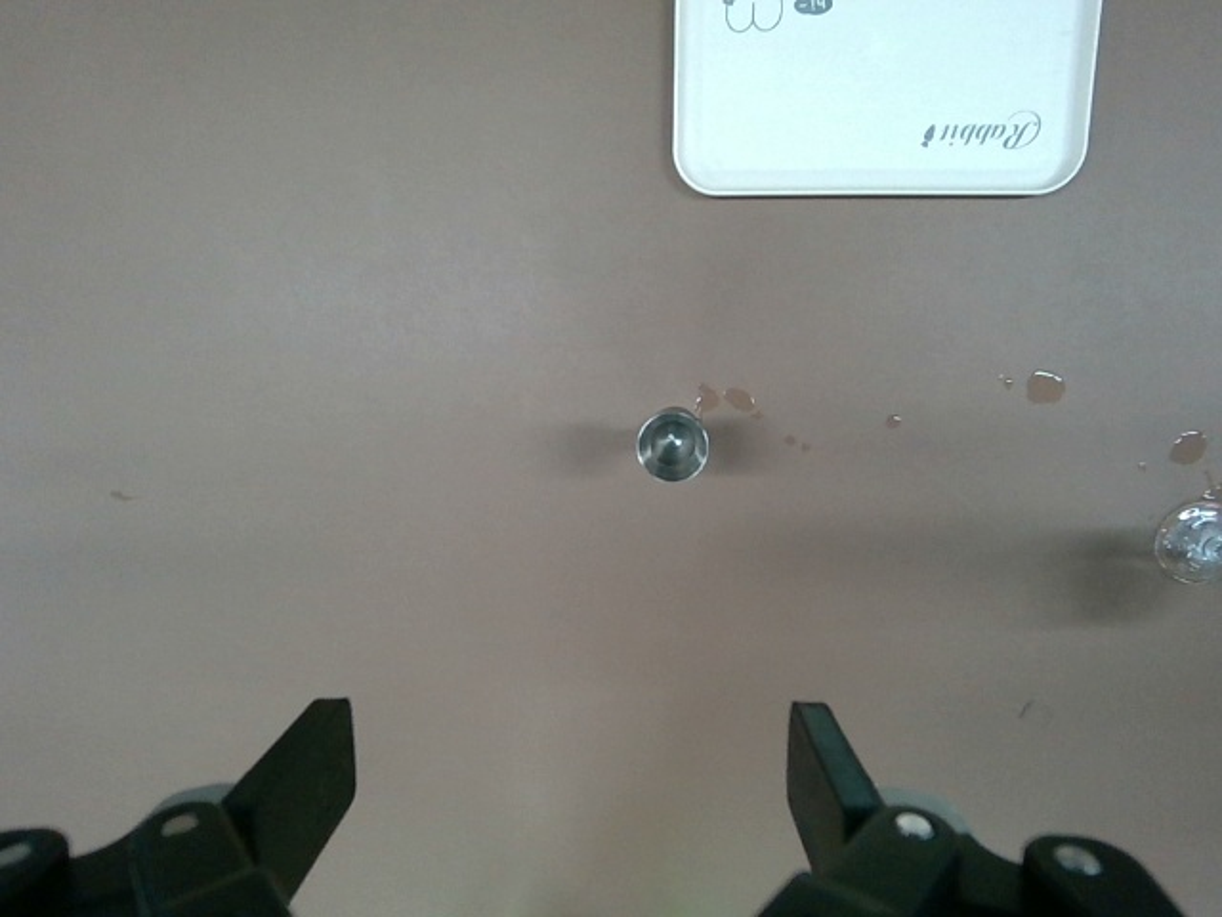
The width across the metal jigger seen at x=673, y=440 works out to 4.6 centimeters.
